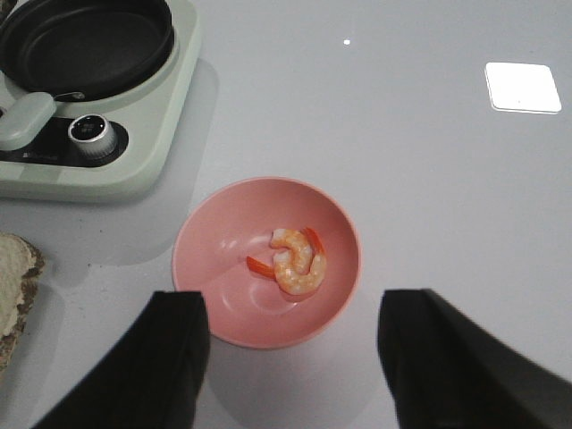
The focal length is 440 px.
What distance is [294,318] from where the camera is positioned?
0.33m

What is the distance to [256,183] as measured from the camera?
348 mm

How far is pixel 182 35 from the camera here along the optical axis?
17.58 inches

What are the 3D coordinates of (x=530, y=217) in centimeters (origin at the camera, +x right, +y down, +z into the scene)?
(21.8, 1.2, 39.2)

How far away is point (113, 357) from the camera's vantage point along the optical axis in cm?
8.6

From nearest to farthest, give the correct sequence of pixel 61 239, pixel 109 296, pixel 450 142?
pixel 109 296 < pixel 61 239 < pixel 450 142

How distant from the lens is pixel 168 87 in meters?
0.41

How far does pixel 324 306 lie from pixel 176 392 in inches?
9.90

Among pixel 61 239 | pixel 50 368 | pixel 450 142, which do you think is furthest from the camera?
pixel 450 142

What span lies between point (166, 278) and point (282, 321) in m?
0.11

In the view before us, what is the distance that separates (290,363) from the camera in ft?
1.08

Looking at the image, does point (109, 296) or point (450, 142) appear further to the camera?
point (450, 142)

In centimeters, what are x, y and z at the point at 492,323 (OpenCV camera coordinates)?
(16.0, 9.2, 34.1)

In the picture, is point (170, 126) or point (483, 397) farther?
point (170, 126)

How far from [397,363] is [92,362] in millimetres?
302

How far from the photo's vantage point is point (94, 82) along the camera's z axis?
0.39m

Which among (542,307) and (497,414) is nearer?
(497,414)

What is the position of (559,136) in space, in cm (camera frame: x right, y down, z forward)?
(27.5, -6.8, 44.2)

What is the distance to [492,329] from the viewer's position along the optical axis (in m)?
0.34

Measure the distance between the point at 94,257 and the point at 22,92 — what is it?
0.17 metres

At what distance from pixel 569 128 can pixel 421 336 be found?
17.79 inches

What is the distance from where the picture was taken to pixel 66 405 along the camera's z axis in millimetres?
74

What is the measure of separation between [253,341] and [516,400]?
24.3 centimetres
